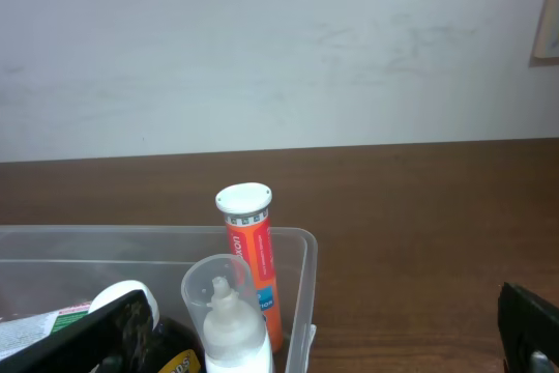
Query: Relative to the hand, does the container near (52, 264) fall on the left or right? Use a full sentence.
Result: In the photo, the container near (52, 264) is found to the left of the gripper.
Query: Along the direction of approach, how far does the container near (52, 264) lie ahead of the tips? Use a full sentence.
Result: Measured along the approach axis, the fingertips are short of the container near (52, 264) by 15.2 cm.
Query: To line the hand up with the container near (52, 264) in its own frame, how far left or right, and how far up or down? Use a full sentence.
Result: The alignment correction needed for the container near (52, 264) in the tool frame is 21.7 cm left and 10.5 cm down.
